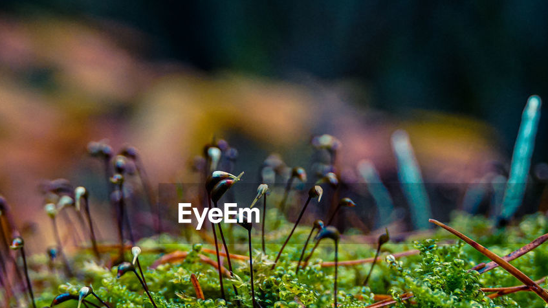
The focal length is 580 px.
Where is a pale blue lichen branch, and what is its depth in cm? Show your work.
Position in the image: (521, 158)
Edge pixels: (505, 220), (536, 96)
Size in the image = √((536 − 505)² + (220 − 96)²) = 128 px
Real size ≈ 3.0 cm
Depth = focal length × real size / size in the image = 580 × 3.0 / 128 = 13.6 cm
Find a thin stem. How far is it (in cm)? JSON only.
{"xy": [336, 297], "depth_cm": 8.0}
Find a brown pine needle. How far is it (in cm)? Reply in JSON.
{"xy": [515, 274], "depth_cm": 9.8}
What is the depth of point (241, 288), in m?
0.096
